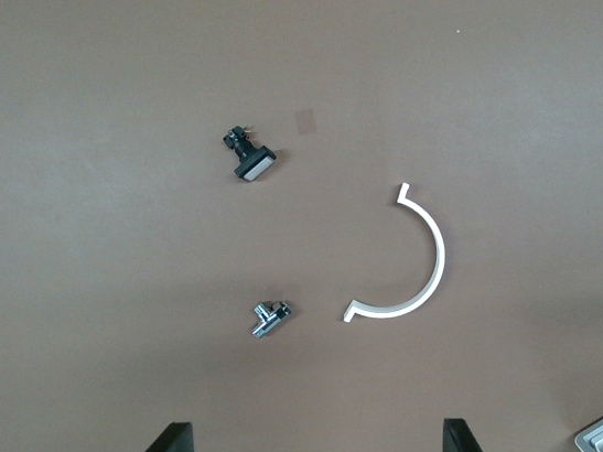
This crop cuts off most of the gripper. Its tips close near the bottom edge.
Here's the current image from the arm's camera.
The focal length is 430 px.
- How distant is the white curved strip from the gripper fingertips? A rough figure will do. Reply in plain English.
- Measured from the fingertips, the white curved strip is 39 cm away.
